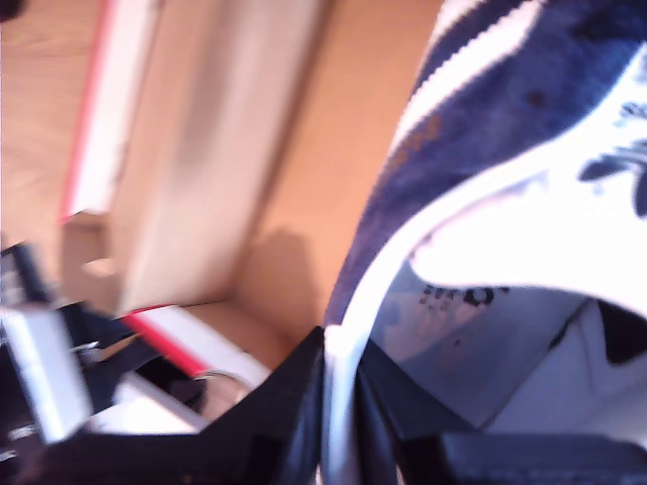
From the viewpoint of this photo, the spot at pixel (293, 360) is 108 millimeters away.
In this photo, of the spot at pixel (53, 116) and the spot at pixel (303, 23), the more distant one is the spot at pixel (53, 116).
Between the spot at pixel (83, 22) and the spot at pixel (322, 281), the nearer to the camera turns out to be the spot at pixel (322, 281).
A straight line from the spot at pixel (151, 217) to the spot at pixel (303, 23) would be 192 millimeters long.
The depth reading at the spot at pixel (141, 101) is 471 millimeters.
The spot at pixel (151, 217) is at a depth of 334 millimeters.
